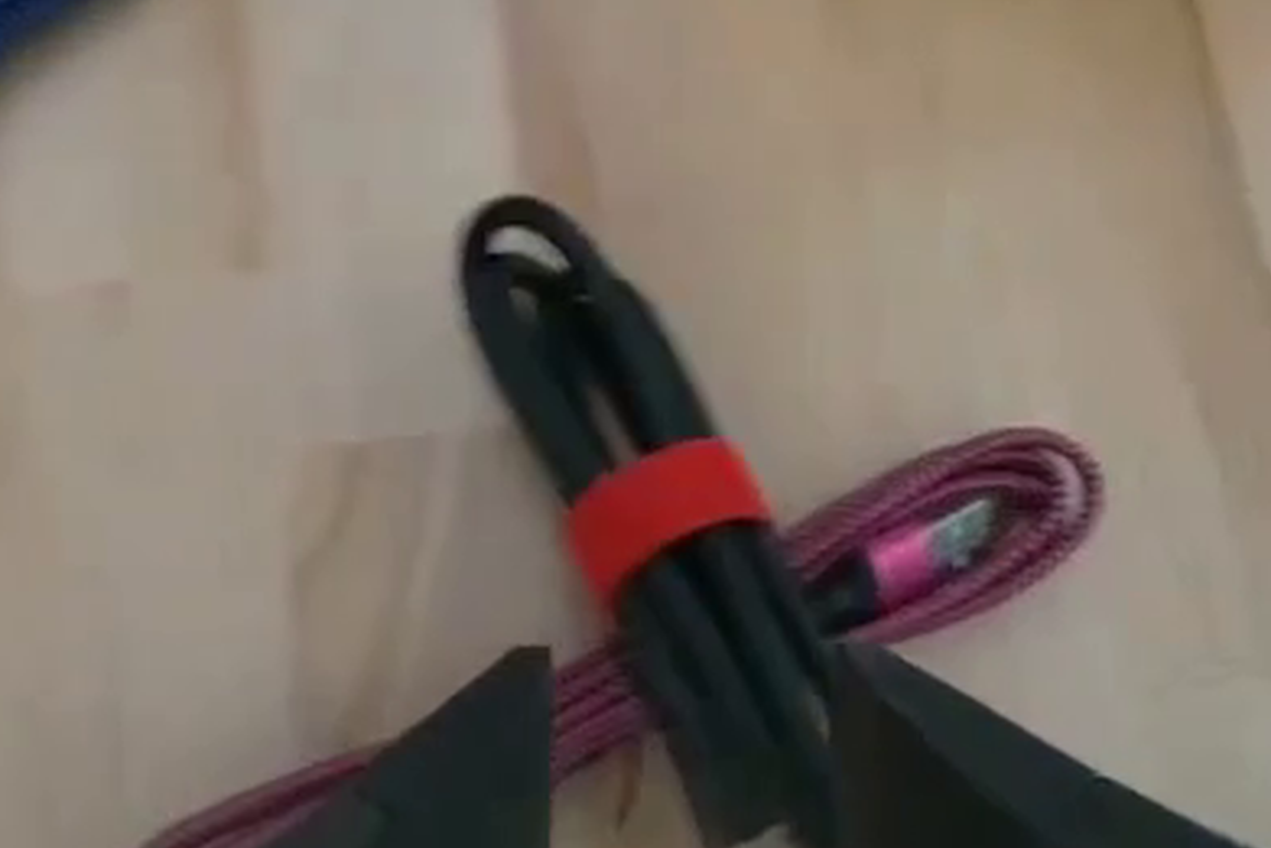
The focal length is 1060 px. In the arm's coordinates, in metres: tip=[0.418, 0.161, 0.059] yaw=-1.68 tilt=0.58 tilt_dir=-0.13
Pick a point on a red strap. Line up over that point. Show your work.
Red strap: at (677, 495)
Where the gripper would land: (675, 700)
Error right in the image ~ 0.000 m
Error up in the image ~ 0.027 m
Image right, in the arm's axes = (cos(yaw), sin(yaw)) = (cos(-1.68), sin(-1.68)) = (-0.109, -0.994)
Image up, in the arm's axes = (-sin(yaw), cos(yaw)) = (0.994, -0.109)
Move = error right * image right + error up * image up = 0.000 * (-0.109, -0.994) + 0.027 * (0.994, -0.109) = (0.027, -0.003) m
New position = tip + move = (0.418, 0.161) + (0.027, -0.003) = (0.445, 0.158) m
Length of the move = sqrt(0.027**2 + (-0.003)**2) = 0.027 m
Lined up already (within 0.02 m)? 0.027 >= 0.02, so no
